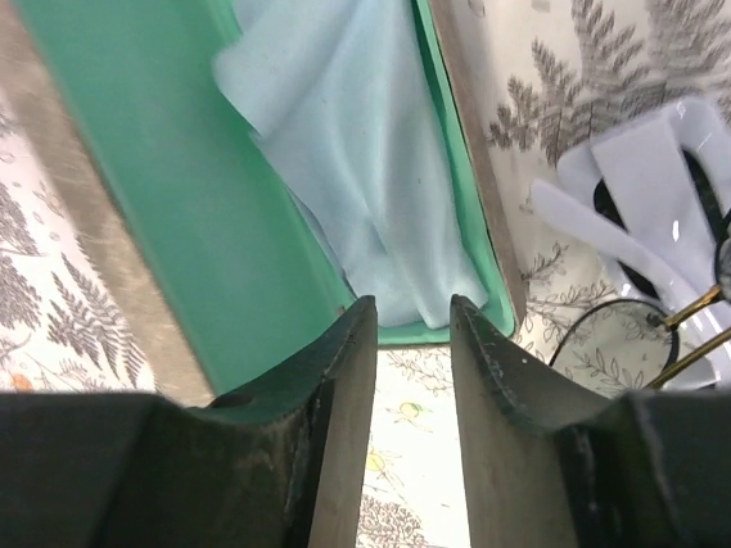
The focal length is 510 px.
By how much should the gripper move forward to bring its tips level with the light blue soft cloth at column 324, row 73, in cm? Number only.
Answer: 6.6
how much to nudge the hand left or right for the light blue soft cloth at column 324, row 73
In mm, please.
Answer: left: 28
